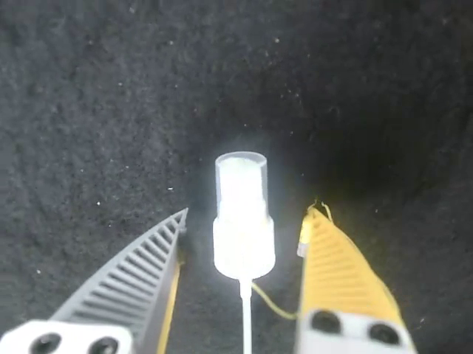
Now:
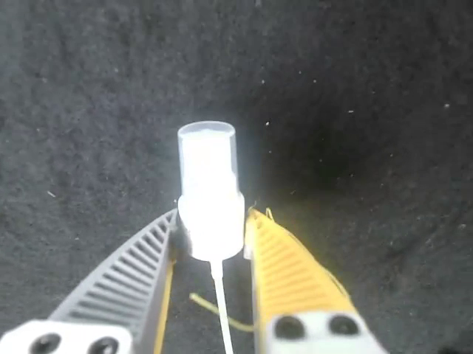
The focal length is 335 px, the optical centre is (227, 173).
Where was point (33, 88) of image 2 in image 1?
out of view
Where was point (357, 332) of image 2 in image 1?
on the gripper
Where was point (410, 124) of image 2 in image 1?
hidden
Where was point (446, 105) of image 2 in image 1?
hidden
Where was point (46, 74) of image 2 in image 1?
out of view
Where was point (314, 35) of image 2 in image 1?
[117, 128]
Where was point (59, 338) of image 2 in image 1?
on the gripper
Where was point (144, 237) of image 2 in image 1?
on the gripper
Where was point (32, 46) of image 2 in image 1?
out of view
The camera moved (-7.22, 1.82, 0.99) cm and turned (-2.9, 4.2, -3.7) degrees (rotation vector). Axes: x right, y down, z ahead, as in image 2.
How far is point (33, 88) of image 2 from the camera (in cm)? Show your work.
Match in image 1: out of view, so can't triangulate
Depth by eye: about 10.6 cm
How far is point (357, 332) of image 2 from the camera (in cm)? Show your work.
Match in image 1: it moves with the camera, so can't triangulate
Depth by eye: about 7.5 cm
